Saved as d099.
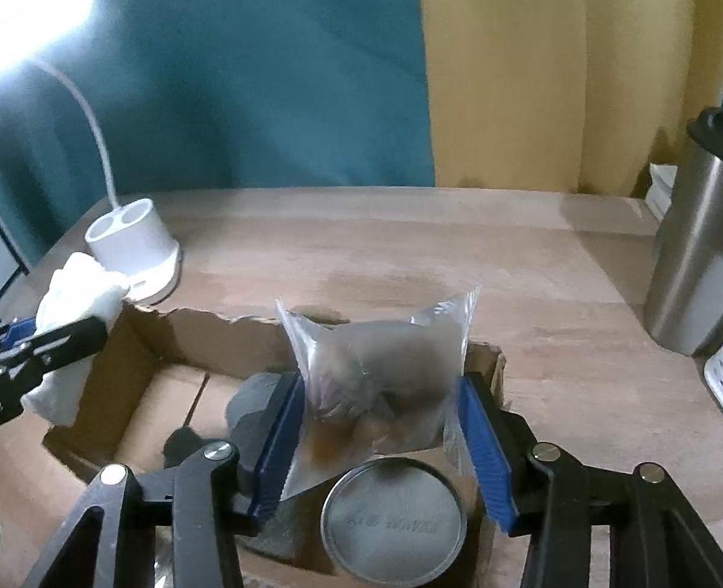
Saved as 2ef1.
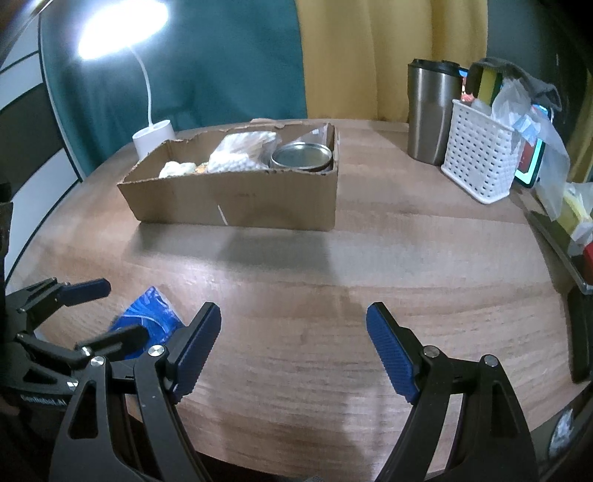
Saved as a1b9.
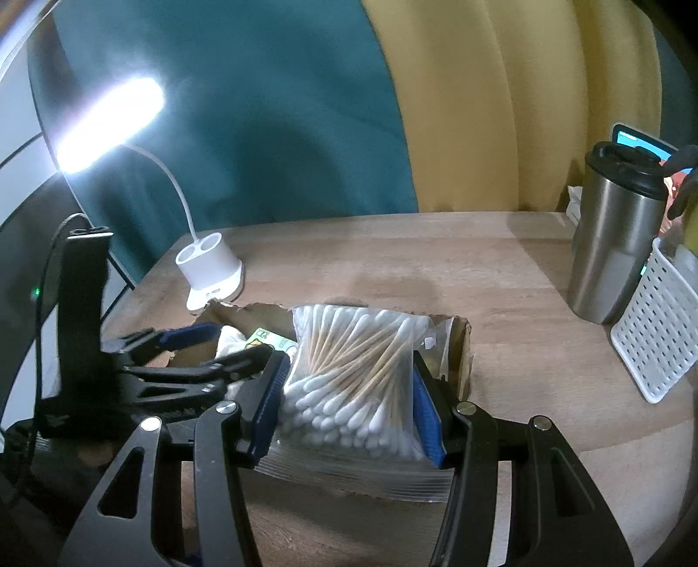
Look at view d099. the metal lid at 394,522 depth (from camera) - 5 in.
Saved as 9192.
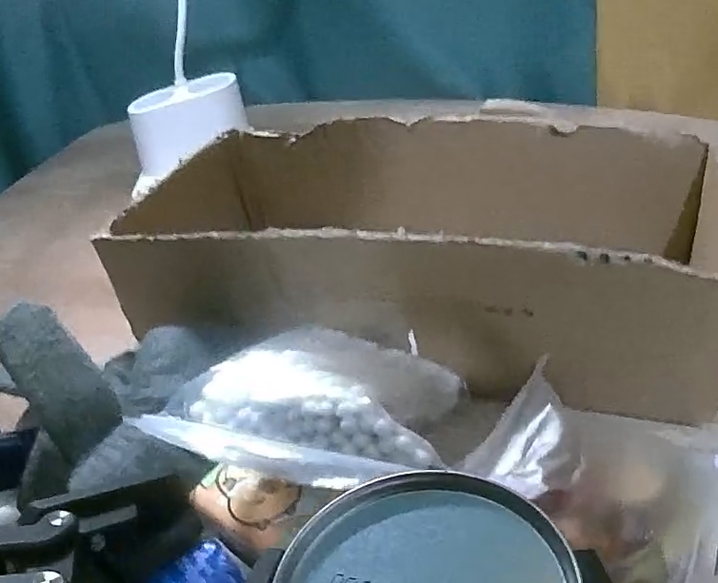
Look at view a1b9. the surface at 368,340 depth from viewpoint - 5 in.
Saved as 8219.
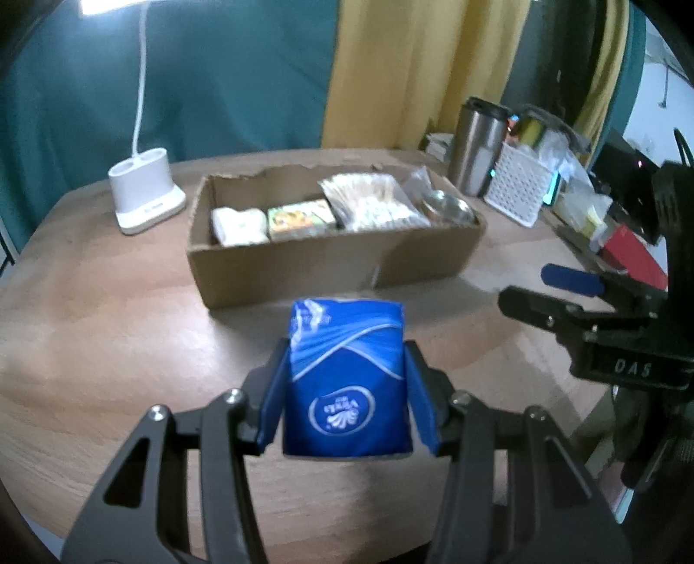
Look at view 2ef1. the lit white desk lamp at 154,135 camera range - 14 in.
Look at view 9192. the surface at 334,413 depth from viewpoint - 5 in.
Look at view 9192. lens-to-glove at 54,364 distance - 7 in.
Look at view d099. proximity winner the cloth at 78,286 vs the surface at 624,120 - The cloth at 78,286.
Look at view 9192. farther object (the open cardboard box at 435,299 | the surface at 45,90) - The surface at 45,90.
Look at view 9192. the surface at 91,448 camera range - 6 in.
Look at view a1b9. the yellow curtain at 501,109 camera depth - 9 in.
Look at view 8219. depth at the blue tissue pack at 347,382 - 4 in.
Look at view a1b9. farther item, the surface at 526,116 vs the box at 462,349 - The surface at 526,116.
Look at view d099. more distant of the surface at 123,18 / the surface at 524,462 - The surface at 123,18.
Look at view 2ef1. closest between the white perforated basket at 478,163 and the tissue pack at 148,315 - The tissue pack.
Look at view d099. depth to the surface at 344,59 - 12 in.
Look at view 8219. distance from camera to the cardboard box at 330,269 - 8 in.
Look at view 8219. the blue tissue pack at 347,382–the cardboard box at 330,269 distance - 4 in.
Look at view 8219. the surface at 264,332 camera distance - 8 in.
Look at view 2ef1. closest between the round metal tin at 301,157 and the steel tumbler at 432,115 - The round metal tin.
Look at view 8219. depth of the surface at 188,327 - 7 in.
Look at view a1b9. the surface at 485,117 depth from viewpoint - 10 in.
